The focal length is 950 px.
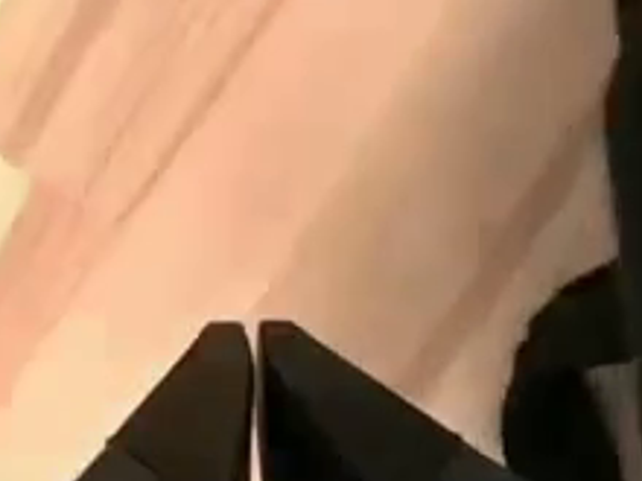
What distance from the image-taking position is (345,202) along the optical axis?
22.1 cm

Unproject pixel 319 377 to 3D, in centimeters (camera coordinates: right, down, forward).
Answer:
(-0.1, 1.3, 9.0)

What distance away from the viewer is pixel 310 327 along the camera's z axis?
0.732 ft

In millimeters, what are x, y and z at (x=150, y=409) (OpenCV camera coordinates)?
(-15, 14, 80)

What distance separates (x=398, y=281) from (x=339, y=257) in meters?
0.014

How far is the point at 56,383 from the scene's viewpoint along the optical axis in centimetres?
22.5

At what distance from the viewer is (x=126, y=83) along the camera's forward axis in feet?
0.723

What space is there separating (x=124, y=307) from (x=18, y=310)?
0.087 ft

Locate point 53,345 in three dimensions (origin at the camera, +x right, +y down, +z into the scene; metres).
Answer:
(-0.066, 0.026, 0.225)

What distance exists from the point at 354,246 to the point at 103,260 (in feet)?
0.196

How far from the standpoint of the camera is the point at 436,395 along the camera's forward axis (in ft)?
0.734

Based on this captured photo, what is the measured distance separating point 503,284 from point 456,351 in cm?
1.8

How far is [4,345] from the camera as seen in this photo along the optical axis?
0.225 m

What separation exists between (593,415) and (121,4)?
0.143 metres

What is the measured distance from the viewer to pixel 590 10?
0.714ft

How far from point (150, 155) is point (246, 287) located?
0.039 m

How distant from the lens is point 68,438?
22.6 cm

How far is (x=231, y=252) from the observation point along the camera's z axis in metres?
0.222
